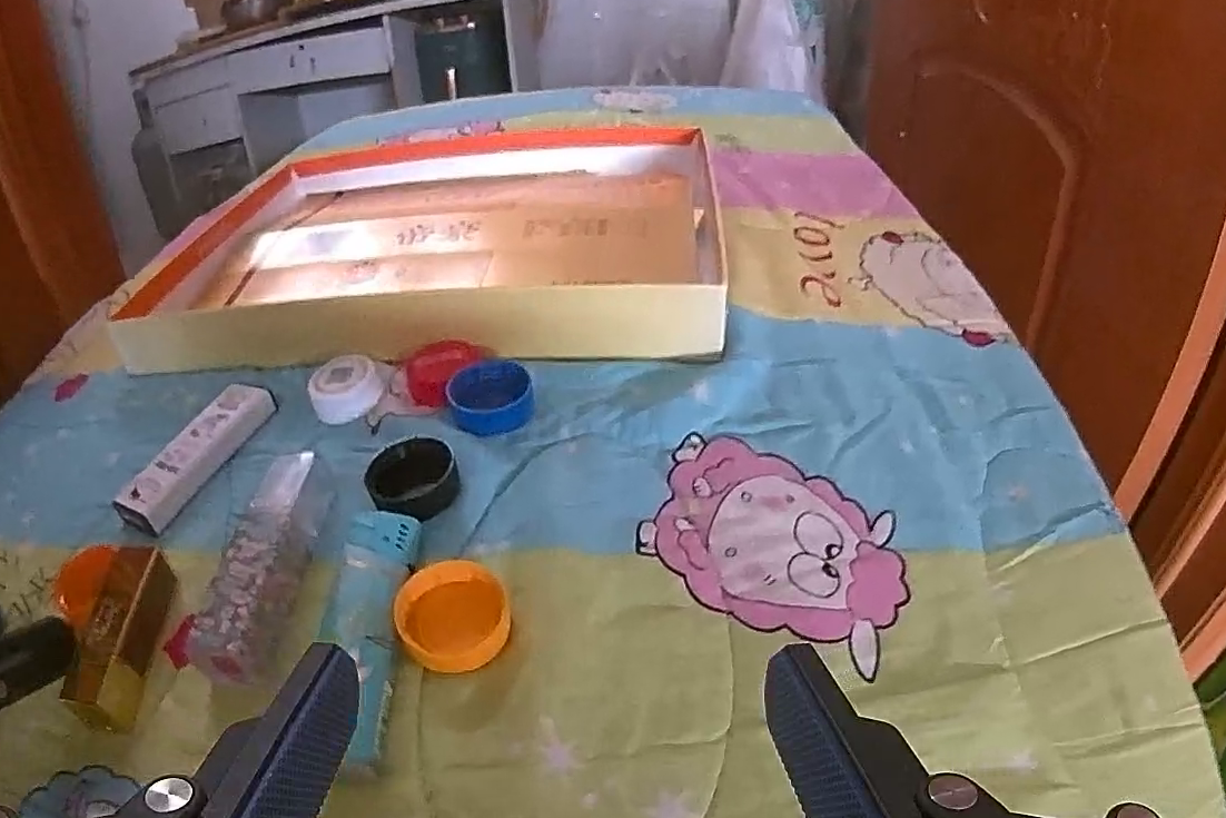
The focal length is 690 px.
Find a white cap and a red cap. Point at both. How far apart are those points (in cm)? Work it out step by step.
White cap: pixel (342, 390), depth ≈ 25.2 cm
Red cap: pixel (434, 365), depth ≈ 25.6 cm
Offset in the image plane ≈ 3.7 cm
Depth offset = 25.6 − 25.2 = 0.4 cm
Total distance = √(offset in the image plane² + depth offset²) = √(3.7² + 0.4²) = 3.7 cm
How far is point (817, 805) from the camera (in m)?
0.087
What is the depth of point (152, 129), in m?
1.718
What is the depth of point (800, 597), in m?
0.180
